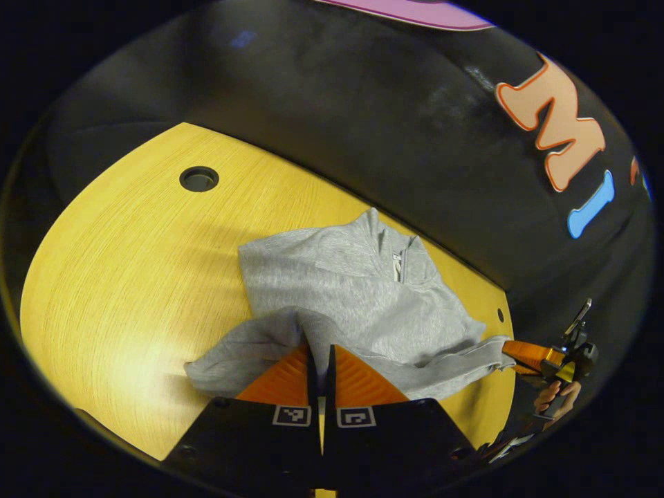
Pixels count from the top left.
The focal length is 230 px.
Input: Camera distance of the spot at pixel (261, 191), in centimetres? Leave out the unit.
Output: 28
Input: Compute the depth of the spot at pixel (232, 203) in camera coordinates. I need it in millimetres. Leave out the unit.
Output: 247
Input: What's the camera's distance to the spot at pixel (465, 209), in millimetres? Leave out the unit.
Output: 349
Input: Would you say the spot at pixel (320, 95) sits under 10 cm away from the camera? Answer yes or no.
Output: no
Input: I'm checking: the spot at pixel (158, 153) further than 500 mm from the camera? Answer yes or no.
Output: no
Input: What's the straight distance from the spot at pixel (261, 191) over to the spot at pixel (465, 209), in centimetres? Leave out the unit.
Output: 35
